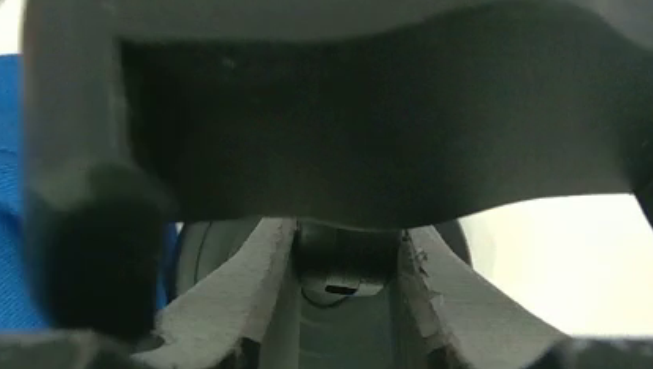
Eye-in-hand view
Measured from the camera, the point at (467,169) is 8.6cm away.
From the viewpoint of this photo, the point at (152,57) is 6.3cm away.
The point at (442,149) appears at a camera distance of 8.2cm.
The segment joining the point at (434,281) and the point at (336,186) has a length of 2.4cm.
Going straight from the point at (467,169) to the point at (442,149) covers 0.6cm.
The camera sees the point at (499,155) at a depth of 8.5cm.
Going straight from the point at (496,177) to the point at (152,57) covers 4.7cm.
